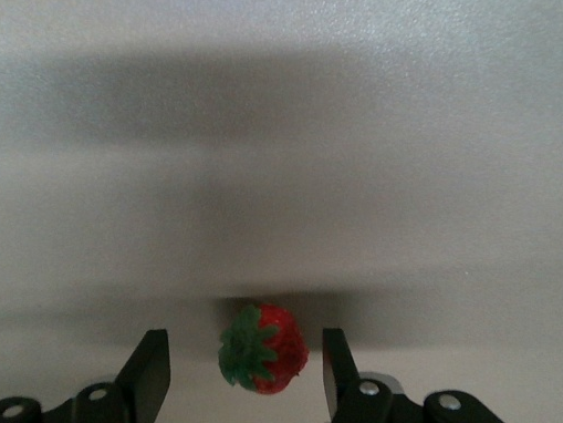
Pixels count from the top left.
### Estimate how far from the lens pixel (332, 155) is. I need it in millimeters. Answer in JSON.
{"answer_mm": 149}

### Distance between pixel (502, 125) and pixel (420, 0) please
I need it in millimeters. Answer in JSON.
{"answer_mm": 50}

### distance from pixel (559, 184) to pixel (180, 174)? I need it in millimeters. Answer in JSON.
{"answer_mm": 133}

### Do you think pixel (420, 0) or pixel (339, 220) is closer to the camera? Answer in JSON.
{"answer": "pixel (420, 0)"}

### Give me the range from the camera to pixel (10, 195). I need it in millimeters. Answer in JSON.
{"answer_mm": 158}

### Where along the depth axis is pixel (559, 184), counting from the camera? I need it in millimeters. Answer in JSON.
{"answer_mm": 150}

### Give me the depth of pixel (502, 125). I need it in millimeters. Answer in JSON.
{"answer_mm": 144}

